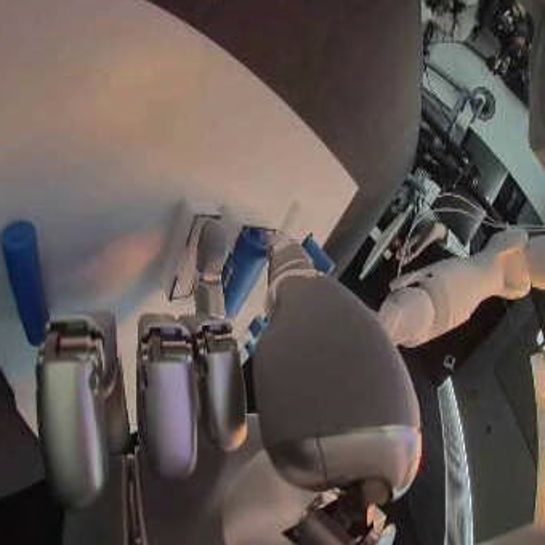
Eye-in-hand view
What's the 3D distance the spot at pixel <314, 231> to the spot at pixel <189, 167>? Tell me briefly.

~199 millimeters

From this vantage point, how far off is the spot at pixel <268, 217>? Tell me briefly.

180 millimeters, roughly.

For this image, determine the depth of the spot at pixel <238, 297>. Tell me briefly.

The spot at pixel <238, 297> sits about 155 millimeters away.

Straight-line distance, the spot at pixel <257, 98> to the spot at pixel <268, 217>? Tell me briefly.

Roughly 85 millimeters in a straight line.

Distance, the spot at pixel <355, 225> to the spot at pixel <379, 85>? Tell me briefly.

Estimated: 264 millimeters.

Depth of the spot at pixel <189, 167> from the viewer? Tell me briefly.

That's 101 millimeters.

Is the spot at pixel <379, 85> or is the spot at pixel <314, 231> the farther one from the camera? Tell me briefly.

That would be the spot at pixel <314, 231>.

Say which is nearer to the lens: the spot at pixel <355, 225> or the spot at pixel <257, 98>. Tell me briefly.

The spot at pixel <257, 98> is closer to the camera.

